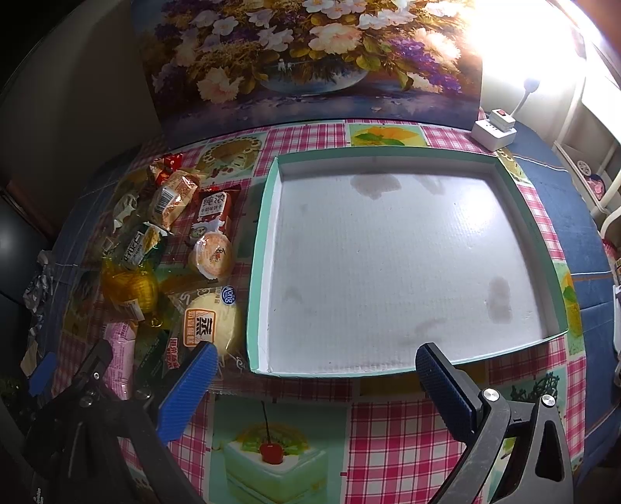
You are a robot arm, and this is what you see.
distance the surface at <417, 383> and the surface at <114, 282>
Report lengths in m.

0.31 meters

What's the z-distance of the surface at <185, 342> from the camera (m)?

0.15 meters

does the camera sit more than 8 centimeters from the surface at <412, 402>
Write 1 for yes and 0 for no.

1

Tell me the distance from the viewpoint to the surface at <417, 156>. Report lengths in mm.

240 millimeters

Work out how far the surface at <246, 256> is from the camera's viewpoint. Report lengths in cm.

23 centimeters

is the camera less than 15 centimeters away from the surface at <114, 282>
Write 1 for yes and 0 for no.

0

